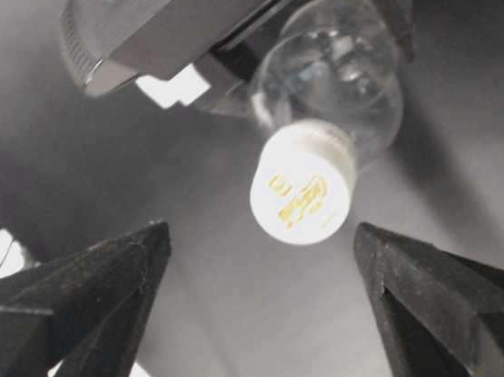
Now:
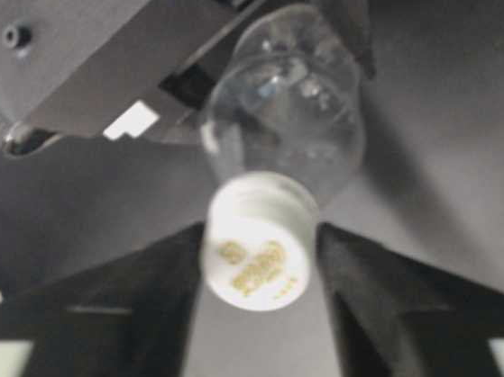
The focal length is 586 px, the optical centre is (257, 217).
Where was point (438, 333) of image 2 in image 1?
on the gripper
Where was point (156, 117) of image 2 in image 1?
[207, 86]
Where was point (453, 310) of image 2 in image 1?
on the gripper
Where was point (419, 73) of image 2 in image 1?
[454, 64]
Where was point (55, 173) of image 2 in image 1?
[103, 147]
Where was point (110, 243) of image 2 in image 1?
[149, 217]
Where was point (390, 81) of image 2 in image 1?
[426, 71]
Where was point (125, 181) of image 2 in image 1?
[168, 157]
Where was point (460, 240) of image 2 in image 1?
[486, 231]
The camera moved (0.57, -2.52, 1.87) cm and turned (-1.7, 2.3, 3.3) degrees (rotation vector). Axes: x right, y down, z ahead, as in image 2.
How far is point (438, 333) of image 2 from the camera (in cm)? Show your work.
In image 1: it moves with the camera, so can't triangulate
Depth ≈ 8.1 cm
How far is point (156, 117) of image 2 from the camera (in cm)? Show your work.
In image 1: (207, 86)
Lens distortion: small
Corrected for the turn = (207, 86) rotated by (1.7, -2.3, -3.3) degrees = (175, 71)
Shift in y = 71 − 117 = -46 px
Pixels from centre = 71 − 217 = -146 px
Depth = (focal length × move down − pixels from centre × move ahead) ÷ shift = (586 × (-2.52) − (-146) × 1.87) ÷ (-46) = (-1476.72 − (-273.02)) ÷ (-46) = -1203.7 ÷ (-46) = 26.2 cm
